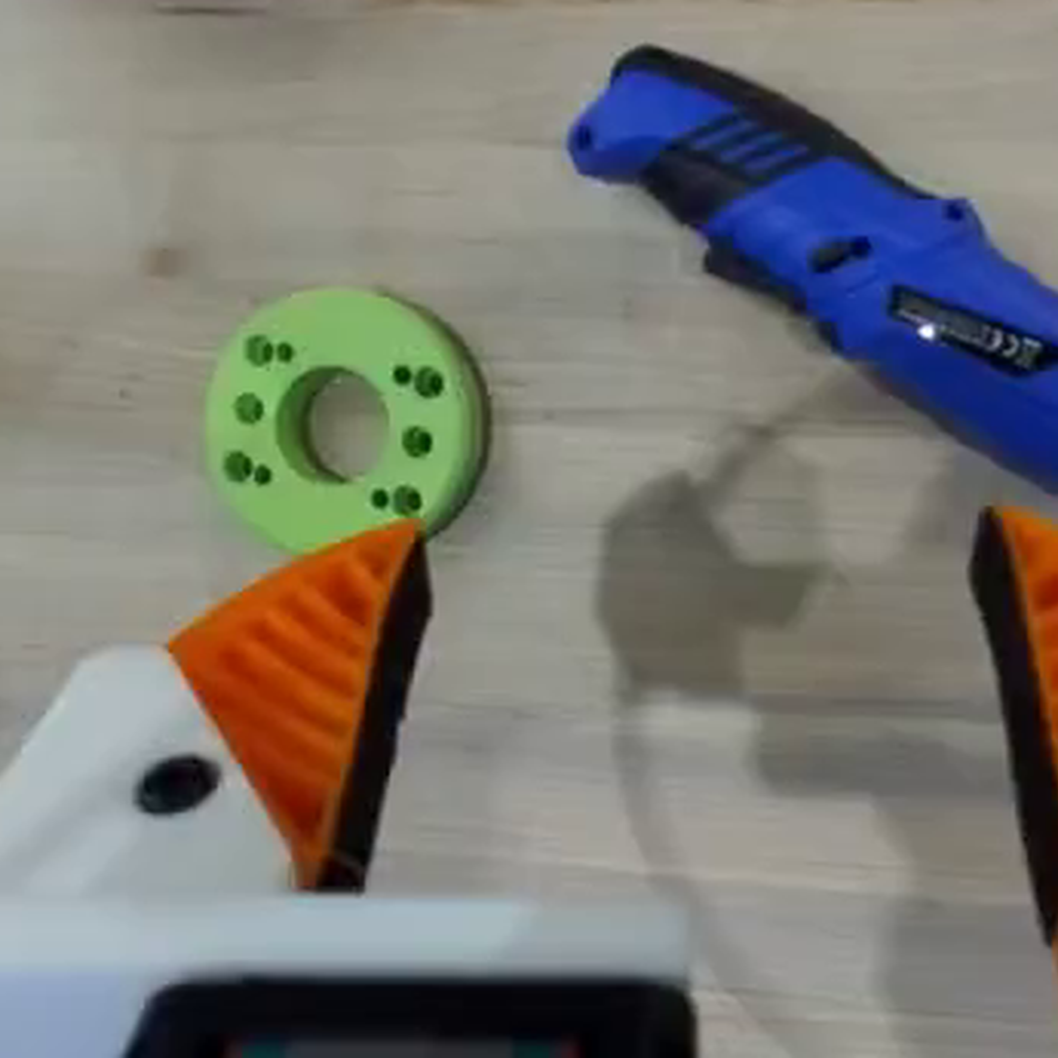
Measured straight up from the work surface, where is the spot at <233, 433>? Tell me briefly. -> It's 2.1 cm up.
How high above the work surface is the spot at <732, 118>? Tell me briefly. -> Its height is 3.4 cm.
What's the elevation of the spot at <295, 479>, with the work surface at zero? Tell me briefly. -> It's 2.0 cm up.
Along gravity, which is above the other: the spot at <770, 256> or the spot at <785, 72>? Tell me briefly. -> It's the spot at <770, 256>.
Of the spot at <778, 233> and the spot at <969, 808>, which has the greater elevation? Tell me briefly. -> The spot at <778, 233> is higher.
